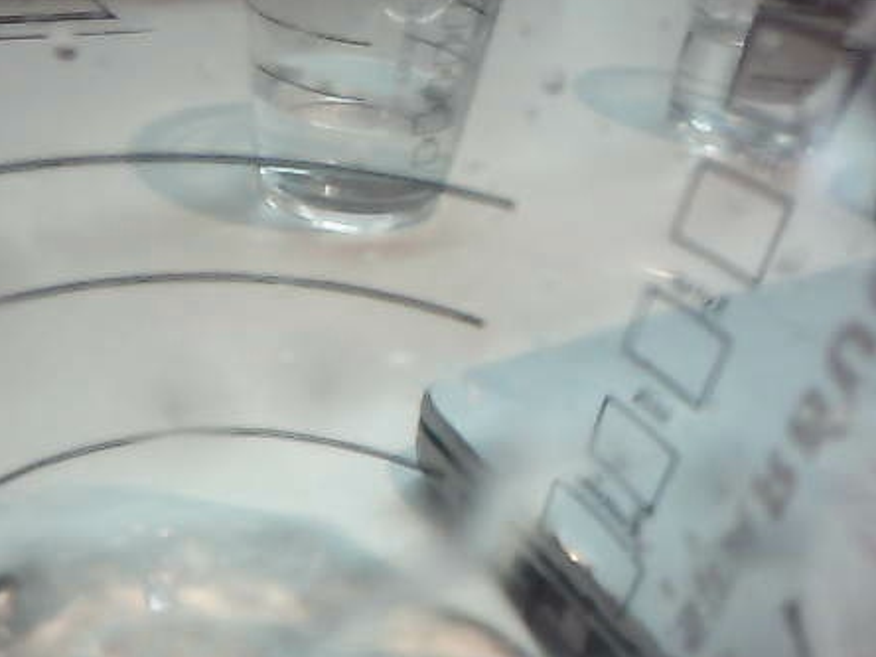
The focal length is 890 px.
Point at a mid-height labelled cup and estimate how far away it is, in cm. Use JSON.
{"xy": [369, 30], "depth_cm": 23.1}
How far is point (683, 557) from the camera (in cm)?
14.5
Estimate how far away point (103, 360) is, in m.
0.206
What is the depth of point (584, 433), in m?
0.168
